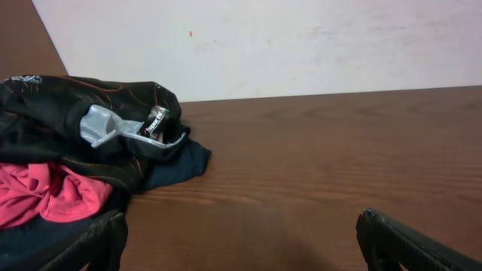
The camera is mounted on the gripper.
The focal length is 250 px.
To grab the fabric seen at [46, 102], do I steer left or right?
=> Left.
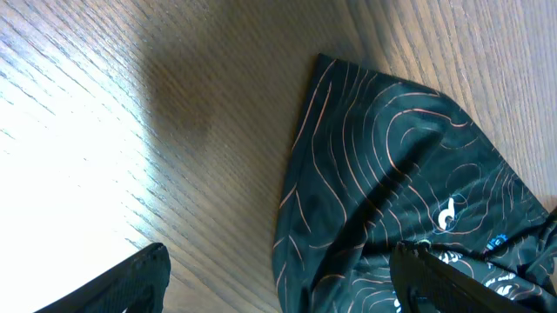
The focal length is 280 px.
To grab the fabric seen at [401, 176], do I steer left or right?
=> Right.
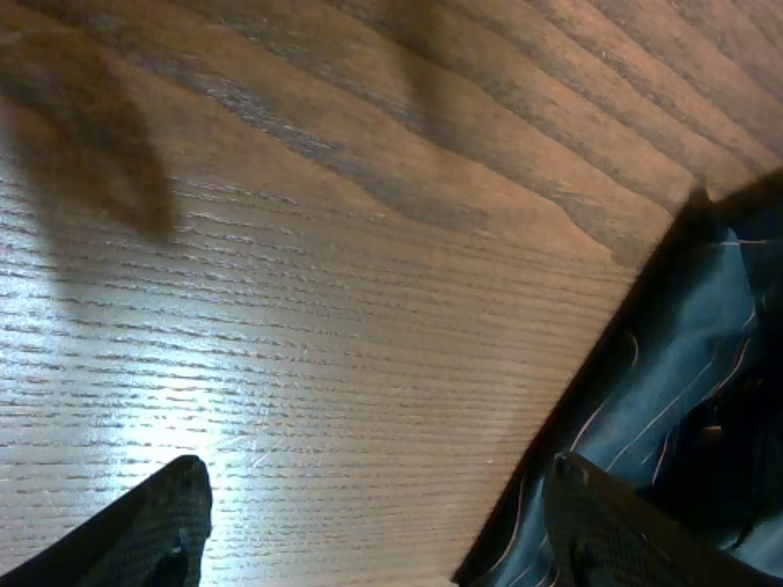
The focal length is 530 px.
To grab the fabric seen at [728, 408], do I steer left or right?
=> Right.
